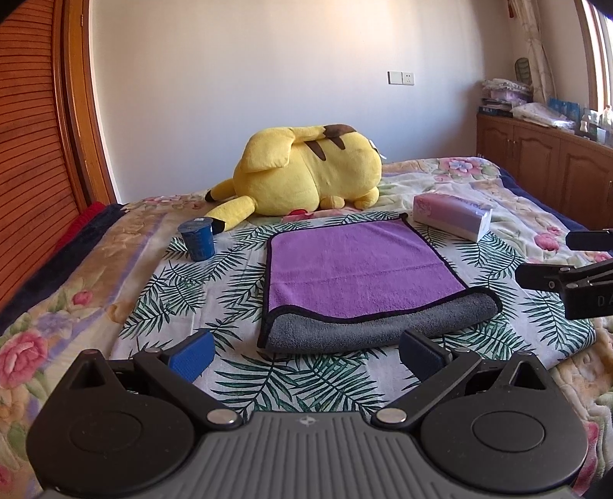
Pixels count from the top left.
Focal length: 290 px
depth at the leaf-print cloth at [183, 292]: 16.4 in
less depth (pixel [478, 336] vs pixel [117, 167]): pixel [478, 336]
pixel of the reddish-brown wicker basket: not in frame
